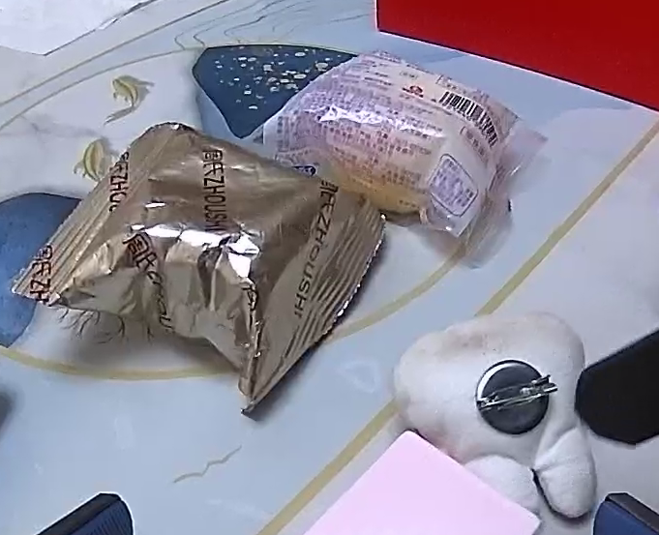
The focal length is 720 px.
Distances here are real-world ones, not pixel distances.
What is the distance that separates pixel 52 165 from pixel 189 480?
19.1 cm

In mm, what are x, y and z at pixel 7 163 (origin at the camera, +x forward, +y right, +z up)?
(325, -156, 53)

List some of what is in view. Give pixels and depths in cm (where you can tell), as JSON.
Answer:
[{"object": "clear-wrapped bun", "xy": [407, 143]}, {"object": "crumpled gold foil bag", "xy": [204, 254], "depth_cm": 19.7}]

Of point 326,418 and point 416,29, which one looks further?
point 416,29

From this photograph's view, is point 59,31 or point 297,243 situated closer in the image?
point 297,243

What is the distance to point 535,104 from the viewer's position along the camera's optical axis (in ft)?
1.131

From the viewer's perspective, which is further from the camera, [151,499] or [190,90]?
[190,90]

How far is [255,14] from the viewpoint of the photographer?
44.9 centimetres

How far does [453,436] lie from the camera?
0.571ft

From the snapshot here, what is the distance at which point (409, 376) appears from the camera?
18.2 centimetres

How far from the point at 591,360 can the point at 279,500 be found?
106 mm

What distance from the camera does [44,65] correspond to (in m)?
0.410

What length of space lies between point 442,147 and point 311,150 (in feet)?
0.153

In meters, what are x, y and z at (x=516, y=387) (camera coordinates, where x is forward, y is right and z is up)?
(0.173, 0.046, -0.029)

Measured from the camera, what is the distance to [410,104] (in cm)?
25.5

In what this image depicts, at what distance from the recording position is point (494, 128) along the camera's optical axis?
266mm

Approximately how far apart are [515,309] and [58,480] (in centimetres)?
15.3

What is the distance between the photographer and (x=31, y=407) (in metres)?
0.210
